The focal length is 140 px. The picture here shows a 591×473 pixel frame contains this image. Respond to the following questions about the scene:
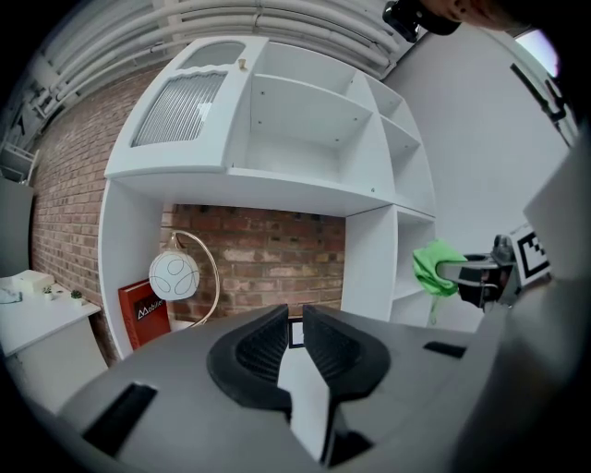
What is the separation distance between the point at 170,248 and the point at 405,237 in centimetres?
84.8

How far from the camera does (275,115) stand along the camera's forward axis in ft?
1.286

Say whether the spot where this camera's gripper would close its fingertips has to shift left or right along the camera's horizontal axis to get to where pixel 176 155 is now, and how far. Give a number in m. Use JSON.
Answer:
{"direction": "left", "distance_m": 0.220}

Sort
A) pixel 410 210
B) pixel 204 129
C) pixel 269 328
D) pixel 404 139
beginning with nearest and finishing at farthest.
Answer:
pixel 269 328 → pixel 204 129 → pixel 410 210 → pixel 404 139

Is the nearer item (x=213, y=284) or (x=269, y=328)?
(x=269, y=328)

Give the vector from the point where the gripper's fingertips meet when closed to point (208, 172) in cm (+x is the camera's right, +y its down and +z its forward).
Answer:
(-16.5, -17.0, 10.4)

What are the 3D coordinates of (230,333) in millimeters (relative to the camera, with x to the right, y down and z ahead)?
(-34, 51, 61)

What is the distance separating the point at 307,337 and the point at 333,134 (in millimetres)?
638

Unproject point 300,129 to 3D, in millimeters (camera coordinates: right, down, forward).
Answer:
(20, -417, 464)

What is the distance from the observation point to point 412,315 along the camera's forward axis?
44.5cm

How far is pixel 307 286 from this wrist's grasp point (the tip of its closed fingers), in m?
0.499

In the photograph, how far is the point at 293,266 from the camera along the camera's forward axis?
56.7 centimetres

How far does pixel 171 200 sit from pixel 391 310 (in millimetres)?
1013

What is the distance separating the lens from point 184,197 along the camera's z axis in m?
0.338

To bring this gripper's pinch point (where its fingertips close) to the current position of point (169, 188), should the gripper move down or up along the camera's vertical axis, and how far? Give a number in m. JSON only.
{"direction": "up", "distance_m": 0.173}

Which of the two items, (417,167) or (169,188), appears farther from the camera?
(417,167)

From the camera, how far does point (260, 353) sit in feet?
0.230

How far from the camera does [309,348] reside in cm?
9.9

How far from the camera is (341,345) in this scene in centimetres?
6.5

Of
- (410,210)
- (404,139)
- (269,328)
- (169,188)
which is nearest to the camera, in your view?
(269,328)

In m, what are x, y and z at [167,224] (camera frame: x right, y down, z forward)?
(-0.512, -0.048, 0.442)

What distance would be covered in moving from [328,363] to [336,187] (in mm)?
288

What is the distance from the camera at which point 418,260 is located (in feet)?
0.637

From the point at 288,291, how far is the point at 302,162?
1.758 ft

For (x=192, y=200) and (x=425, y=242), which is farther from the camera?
(x=425, y=242)

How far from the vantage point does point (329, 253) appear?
2.000 feet

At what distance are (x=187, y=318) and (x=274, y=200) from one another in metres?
0.596
